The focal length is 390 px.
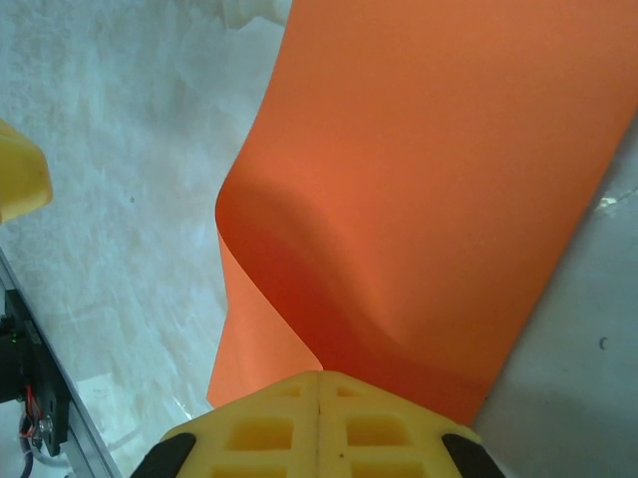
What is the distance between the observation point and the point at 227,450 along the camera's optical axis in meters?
0.060

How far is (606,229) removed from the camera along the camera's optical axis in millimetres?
72

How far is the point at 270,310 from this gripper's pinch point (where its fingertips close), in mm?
40

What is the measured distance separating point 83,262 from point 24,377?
6.80 inches

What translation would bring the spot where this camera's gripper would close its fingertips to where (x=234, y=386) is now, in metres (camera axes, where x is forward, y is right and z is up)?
(0.060, -0.034, -0.021)

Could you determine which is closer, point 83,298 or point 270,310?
point 270,310

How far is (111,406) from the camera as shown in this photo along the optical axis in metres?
0.250

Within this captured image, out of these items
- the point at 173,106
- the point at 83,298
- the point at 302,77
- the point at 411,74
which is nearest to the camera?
the point at 411,74

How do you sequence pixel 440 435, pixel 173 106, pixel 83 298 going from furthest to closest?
pixel 83 298 > pixel 173 106 > pixel 440 435

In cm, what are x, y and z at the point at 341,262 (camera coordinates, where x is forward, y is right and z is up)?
(11.0, 0.6, -0.5)

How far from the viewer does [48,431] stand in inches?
12.84

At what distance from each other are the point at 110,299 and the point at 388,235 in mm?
206

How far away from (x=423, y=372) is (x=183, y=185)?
0.128m

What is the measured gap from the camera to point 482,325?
0.283ft

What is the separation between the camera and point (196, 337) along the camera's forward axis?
173mm

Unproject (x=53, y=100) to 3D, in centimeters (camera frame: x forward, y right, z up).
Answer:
(29.4, -20.2, 10.9)

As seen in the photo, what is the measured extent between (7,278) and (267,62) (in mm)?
487

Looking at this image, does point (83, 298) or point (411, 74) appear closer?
point (411, 74)

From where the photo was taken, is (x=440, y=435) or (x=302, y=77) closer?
(x=440, y=435)

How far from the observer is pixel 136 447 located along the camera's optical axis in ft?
0.746

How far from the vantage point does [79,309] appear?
28.2 centimetres

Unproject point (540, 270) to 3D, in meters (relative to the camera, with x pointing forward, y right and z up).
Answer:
(0.079, 0.045, -0.006)

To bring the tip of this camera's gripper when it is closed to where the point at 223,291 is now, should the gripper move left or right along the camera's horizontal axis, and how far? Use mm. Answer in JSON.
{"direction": "left", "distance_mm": 39}

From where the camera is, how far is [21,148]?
0.103 meters

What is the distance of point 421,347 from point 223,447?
53mm

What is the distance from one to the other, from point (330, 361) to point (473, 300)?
0.045 m

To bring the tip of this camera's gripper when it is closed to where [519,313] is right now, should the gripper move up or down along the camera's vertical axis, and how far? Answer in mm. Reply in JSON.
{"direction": "up", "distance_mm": 21}
